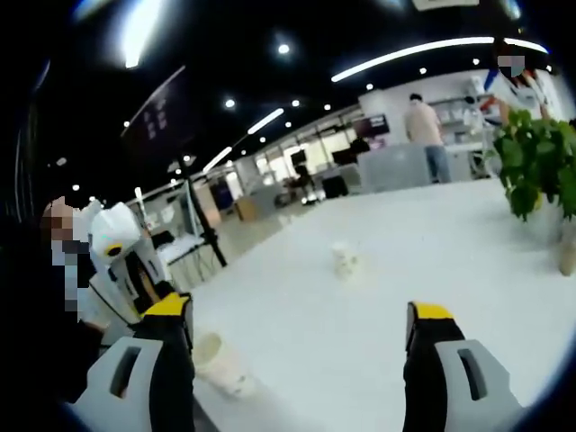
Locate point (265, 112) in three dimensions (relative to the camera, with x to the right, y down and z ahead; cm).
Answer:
(-78.5, -255.8, 401.0)

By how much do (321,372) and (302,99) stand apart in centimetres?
482.3

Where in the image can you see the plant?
[537, 162]

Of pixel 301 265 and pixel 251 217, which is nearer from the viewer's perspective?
pixel 301 265

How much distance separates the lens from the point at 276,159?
5.342m

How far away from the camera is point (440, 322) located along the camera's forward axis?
2.59 inches

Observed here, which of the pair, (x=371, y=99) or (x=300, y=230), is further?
(x=371, y=99)

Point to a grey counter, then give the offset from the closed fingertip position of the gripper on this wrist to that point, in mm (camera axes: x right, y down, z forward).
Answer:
(397,166), offset (572, -362, 860)

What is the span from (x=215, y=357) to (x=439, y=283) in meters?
0.396

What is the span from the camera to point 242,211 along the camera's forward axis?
5.275 meters

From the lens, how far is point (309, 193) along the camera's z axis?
546.9 centimetres

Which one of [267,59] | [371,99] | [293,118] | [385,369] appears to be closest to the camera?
[385,369]

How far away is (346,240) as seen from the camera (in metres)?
0.631

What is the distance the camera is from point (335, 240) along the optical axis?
670 millimetres

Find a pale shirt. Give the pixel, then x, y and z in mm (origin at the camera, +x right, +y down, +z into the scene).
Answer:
[425,124], at (1547, -1150, 1735)

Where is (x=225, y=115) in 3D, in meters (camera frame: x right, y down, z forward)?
(-1.564, -2.237, 3.482)

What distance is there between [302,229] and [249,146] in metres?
4.953

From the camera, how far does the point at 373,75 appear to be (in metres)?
3.307

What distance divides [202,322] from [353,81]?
4983mm

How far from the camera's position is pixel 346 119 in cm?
507.3
